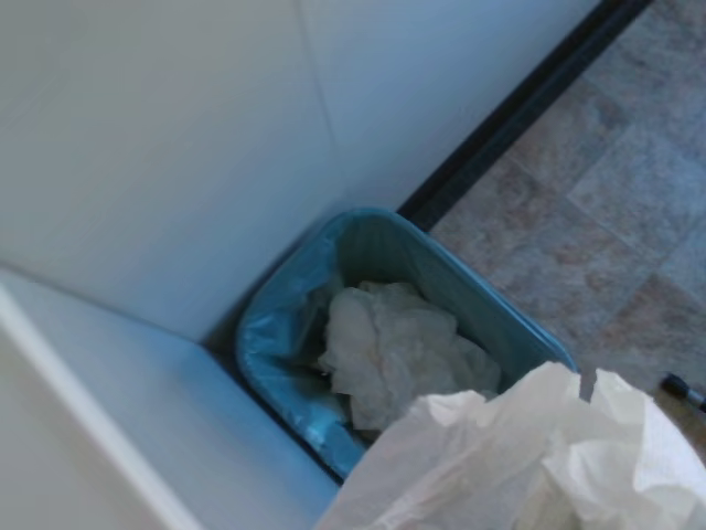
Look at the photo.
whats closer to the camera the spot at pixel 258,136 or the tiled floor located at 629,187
The spot at pixel 258,136, by the look of it.

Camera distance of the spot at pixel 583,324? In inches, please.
It's roughly 43.3 in from the lens.

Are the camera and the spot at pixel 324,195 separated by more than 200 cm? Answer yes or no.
No.

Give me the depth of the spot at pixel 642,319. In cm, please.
Roughly 109.2 cm.

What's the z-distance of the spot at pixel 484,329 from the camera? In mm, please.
It's roughly 857 mm from the lens.

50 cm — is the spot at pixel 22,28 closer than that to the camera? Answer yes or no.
Yes.

